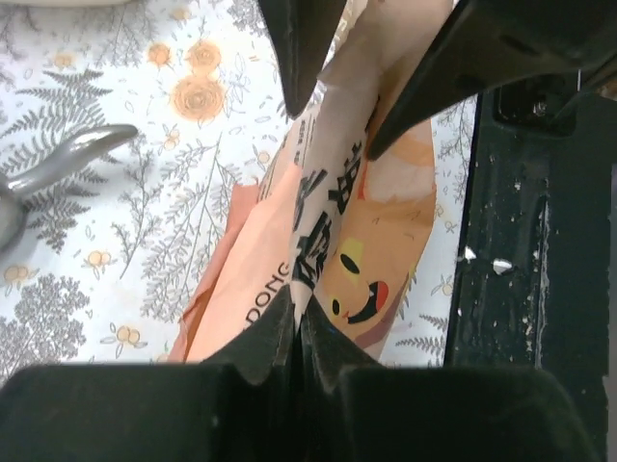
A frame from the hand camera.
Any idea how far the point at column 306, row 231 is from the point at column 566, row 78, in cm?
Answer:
32.7 cm.
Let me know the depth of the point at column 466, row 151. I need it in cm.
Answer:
31.1 cm.
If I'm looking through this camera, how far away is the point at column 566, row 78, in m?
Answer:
0.323 m.
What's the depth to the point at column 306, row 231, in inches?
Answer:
5.1 in.
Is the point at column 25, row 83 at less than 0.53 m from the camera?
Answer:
Yes.
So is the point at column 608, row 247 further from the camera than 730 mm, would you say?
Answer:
No.
